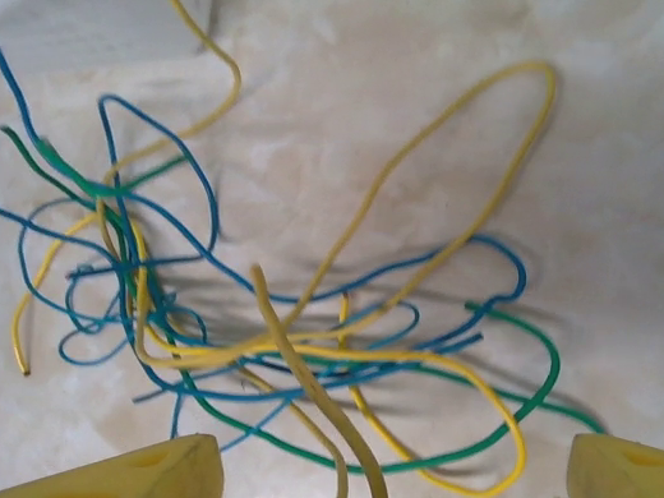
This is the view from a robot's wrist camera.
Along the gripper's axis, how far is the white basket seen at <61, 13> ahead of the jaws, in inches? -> 6.6 in.
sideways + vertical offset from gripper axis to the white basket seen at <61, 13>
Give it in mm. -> 139 mm left and 78 mm up.
